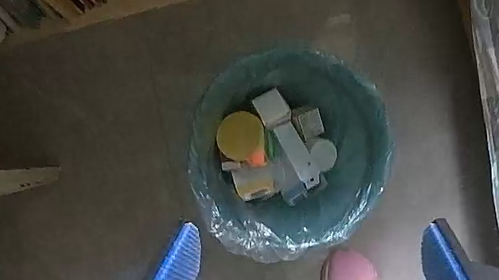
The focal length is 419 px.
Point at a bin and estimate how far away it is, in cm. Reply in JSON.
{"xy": [364, 127], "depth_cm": 56.1}
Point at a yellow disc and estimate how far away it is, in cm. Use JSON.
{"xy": [239, 132], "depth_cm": 63.8}
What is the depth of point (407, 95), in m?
0.82
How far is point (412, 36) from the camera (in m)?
0.83
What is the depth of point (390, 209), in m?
0.79
